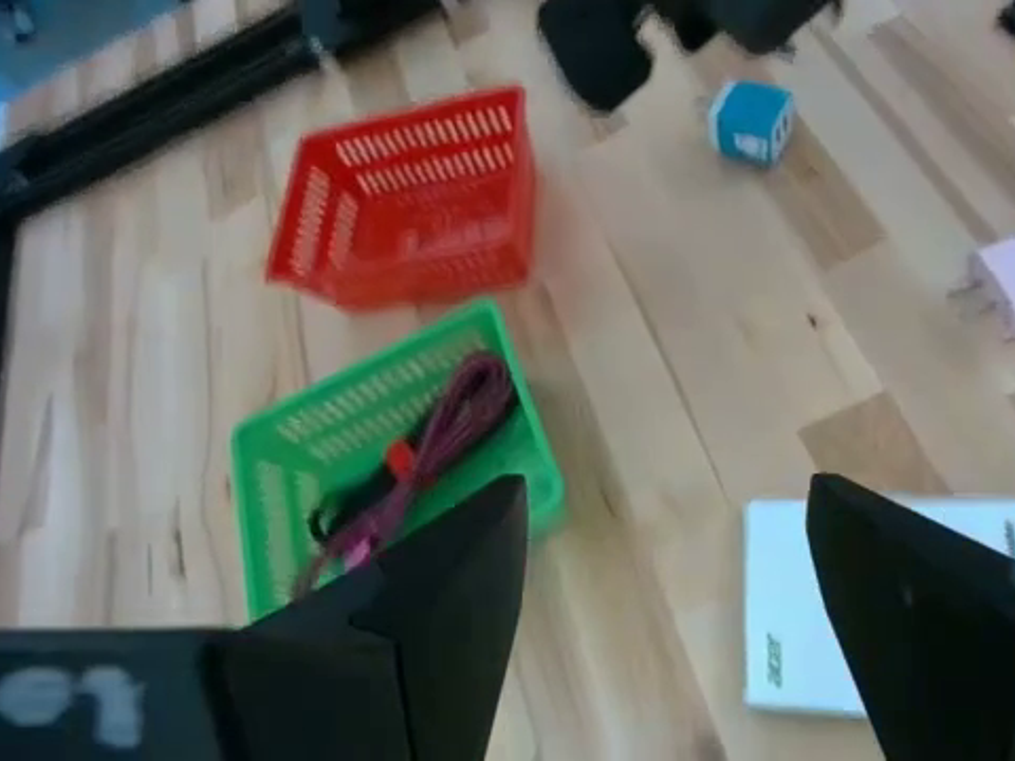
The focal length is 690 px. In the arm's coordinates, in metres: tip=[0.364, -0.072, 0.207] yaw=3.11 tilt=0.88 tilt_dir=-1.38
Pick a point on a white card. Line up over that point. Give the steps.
White card: at (794, 609)
Spot straight below the gripper: (768, 662)
Error right in the image ≈ 0.012 m
Error up in the image ≈ 0.020 m
Image right, in the arm's axes = (cos(yaw), sin(yaw)) = (cos(3.11), sin(3.11)) = (-1.000, 0.032)
Image up, in the arm's axes = (-sin(yaw), cos(yaw)) = (-0.032, -1.000)
Move = error right × image right + error up × image up = 0.012 × (-1.000, 0.032) + 0.020 × (-0.032, -1.000) = (-0.013, -0.020) m
Goal = tip + move = (0.364, -0.072) + (-0.013, -0.020) = (0.351, -0.092) m
Length of the move = √((-0.013)² + (-0.020)²) = 0.024 m
Lined up already (within 0.02 m)? 0.024 ≥ 0.02, so no
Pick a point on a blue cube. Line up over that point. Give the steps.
Blue cube: at (749, 119)
Spot straight below the gripper: (768, 662)
Error right in the image ≈ 0.022 m (measured parallel to the ground, though from here the point appears left of the landing spot)
Error up in the image ≈ 0.274 m
Image right, in the arm's axes = (cos(yaw), sin(yaw)) = (cos(3.11), sin(3.11)) = (-1.000, 0.032)
Image up, in the arm's axes = (-sin(yaw), cos(yaw)) = (-0.032, -1.000)
Move = error right × image right + error up × image up = 0.022 × (-1.000, 0.032) + 0.274 × (-0.032, -1.000) = (-0.031, -0.273) m
Goal = tip + move = (0.364, -0.072) + (-0.031, -0.273) = (0.333, -0.345) m
Length of the move = √((-0.031)² + (-0.273)²) = 0.275 m
Lined up already (within 0.02 m)? 0.275 ≥ 0.02, so no
